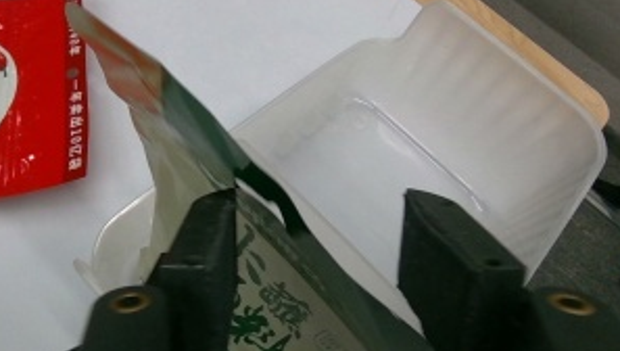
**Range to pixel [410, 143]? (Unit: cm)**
Roughly 32.3 cm.

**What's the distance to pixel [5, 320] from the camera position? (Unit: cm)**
Roughly 20.8 cm.

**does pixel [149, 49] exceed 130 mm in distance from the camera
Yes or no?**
Yes.

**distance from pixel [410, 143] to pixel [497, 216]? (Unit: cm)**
Roughly 7.5 cm.

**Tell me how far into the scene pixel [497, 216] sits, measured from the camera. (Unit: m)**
Roughly 0.303 m.

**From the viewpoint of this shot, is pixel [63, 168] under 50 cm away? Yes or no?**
Yes.

